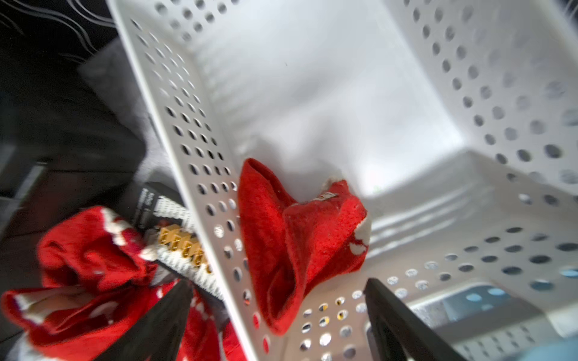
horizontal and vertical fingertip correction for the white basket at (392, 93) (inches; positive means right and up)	[3.9, 2.8]
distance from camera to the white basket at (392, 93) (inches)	7.1
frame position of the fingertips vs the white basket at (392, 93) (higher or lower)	lower
